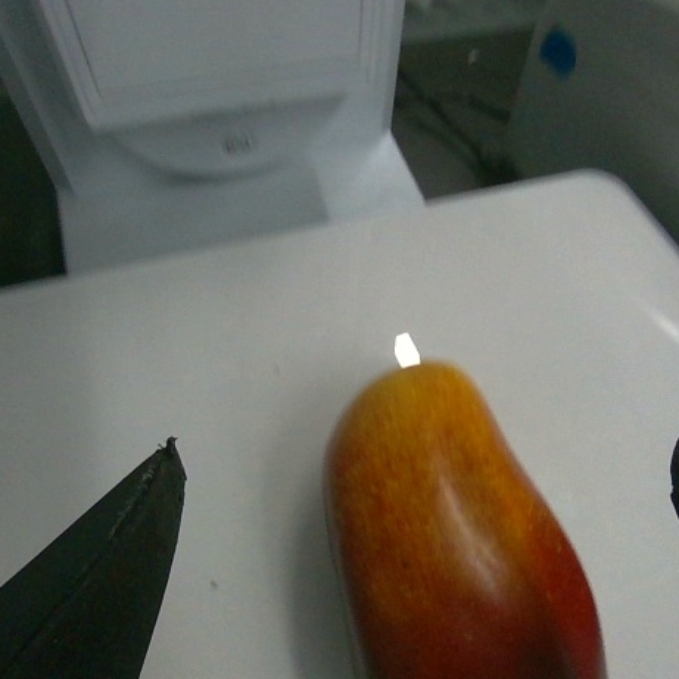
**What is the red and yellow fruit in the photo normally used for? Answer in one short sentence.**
It is normally eaten as food.

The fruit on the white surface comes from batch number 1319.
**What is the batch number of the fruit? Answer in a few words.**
Batch number 1319

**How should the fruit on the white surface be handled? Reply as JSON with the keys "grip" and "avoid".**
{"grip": "gentle but secure, around its sides", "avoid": "squeezing hard or dropping it, which could bruise it"}

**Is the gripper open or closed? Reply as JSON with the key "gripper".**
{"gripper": "open"}

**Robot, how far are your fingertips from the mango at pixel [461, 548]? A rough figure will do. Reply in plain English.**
Around 5cm, I'd say.

